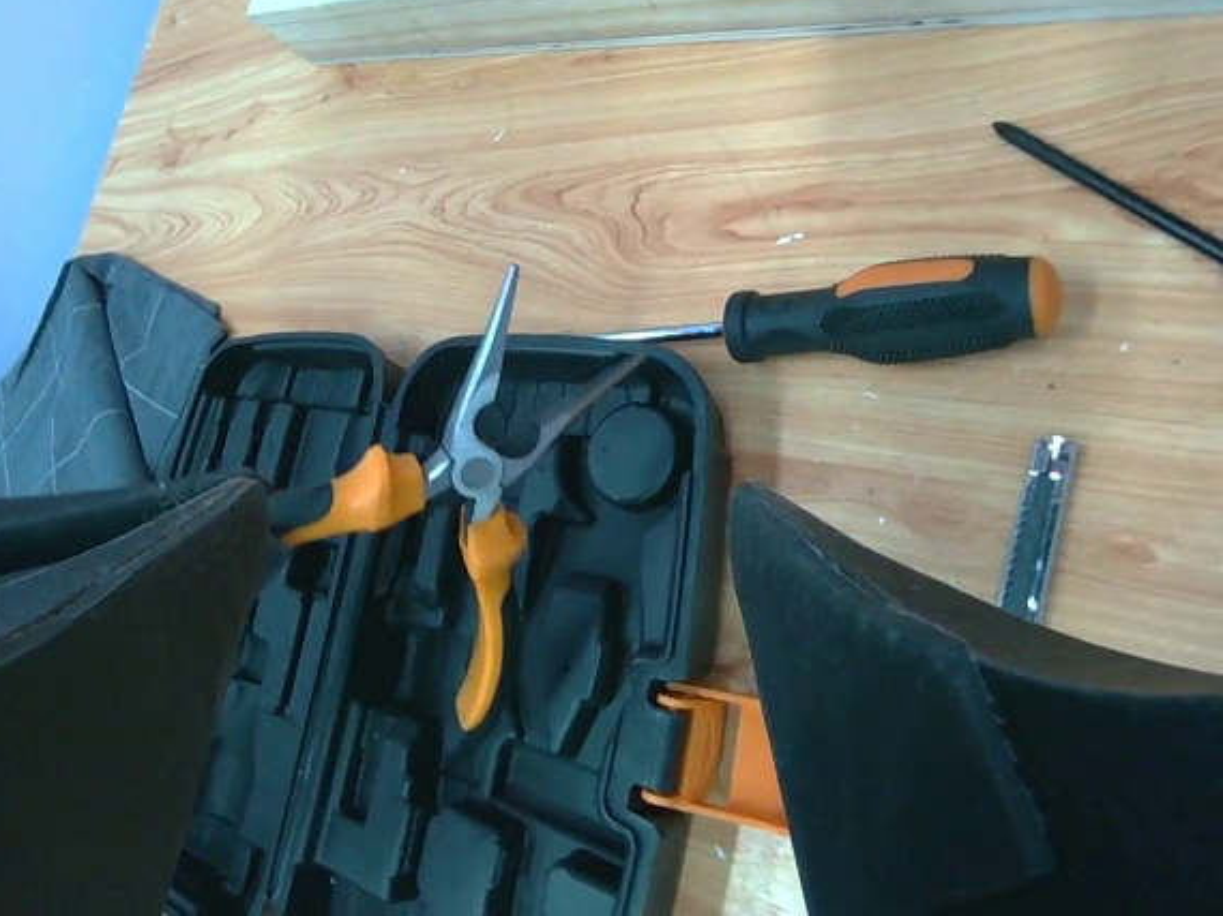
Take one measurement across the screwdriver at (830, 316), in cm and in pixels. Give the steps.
Real span ≈ 15.3 cm
Edge pixels: (601, 334), (1061, 299)
Span in pixels = √((1061 − 601)² + (334 − 299)²) = 461 px
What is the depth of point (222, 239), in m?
0.527
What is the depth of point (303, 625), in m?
0.359
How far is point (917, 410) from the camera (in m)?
0.258
